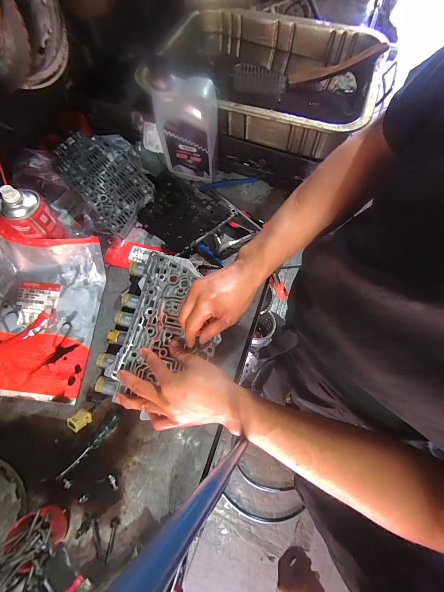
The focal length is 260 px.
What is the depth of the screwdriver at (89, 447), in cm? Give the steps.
Edge pixels: (119, 411), (62, 479)
Actual size parallel to the image plane: about 15.6 cm
Size in the image = sqrt((119 - 62)^2 + (479 - 411)^2) = 89 px
Depth = focal length * actual size / size in the image = 260 * 15.6 / 89 = 45.6 cm
